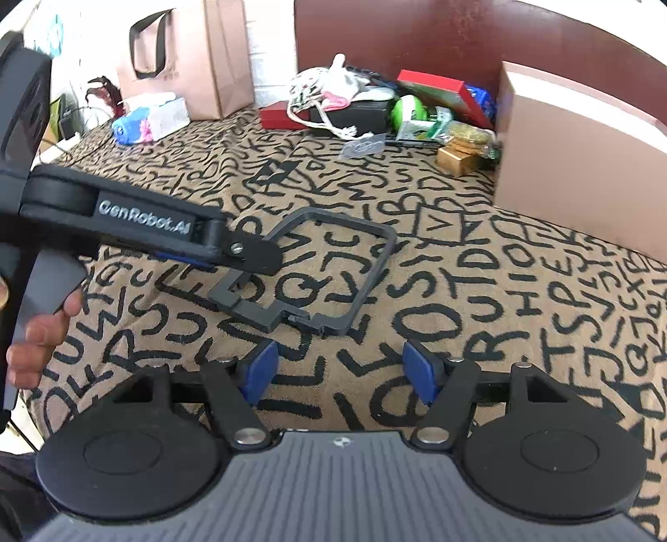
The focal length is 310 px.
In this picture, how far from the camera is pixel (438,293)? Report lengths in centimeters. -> It's 19.7 centimeters away.
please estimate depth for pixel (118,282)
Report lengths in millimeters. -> That's 212 millimeters.
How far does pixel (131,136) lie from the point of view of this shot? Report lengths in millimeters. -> Somewhere near 459 millimeters.
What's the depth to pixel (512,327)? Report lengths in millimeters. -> Around 175 millimeters.
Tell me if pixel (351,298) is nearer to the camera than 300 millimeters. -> yes
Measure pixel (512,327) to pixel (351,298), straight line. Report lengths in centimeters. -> Straight line: 10.6 centimeters.
